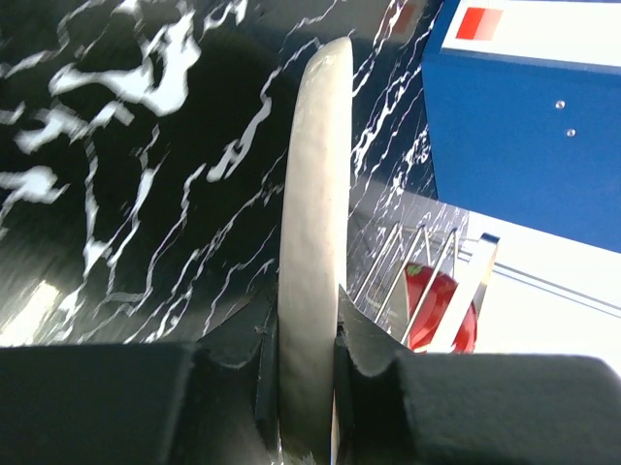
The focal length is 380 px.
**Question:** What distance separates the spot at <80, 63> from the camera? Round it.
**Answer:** ~12cm

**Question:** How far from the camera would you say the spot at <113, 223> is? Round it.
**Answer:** ~15cm

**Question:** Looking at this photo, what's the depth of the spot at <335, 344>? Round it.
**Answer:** ~9cm

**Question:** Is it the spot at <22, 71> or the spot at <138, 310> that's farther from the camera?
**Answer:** the spot at <138, 310>

